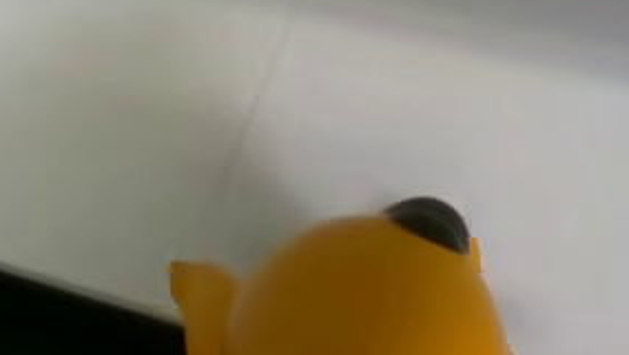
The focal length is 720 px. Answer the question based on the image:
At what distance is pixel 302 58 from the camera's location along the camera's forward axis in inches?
11.58

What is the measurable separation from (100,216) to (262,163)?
0.205ft

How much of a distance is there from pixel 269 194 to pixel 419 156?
5.7 centimetres

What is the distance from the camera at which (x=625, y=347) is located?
0.733 feet

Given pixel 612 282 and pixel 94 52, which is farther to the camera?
pixel 94 52

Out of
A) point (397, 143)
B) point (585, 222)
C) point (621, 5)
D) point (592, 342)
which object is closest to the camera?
point (592, 342)

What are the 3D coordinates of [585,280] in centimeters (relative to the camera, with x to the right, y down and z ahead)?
(9.0, 3.4, 23.6)

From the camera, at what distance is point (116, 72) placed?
298 millimetres

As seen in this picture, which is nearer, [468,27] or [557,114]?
[557,114]

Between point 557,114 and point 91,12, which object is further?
point 91,12

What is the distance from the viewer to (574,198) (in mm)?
252

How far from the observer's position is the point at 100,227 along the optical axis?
0.26 meters

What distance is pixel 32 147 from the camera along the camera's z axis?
0.925ft

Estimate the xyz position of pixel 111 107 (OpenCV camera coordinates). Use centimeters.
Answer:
(-8.1, -2.8, 28.9)

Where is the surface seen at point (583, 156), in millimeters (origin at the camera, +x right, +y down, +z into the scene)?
(97, -7, 260)

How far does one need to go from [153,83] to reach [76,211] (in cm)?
6.3

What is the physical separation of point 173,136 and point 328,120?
6.0cm

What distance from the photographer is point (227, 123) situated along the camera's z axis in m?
0.28

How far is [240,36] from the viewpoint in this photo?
0.30 m

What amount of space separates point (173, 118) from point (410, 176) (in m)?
0.10

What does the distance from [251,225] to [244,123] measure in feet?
0.15

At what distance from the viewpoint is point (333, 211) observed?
0.842 ft

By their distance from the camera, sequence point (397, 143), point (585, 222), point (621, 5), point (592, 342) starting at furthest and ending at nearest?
point (621, 5)
point (397, 143)
point (585, 222)
point (592, 342)
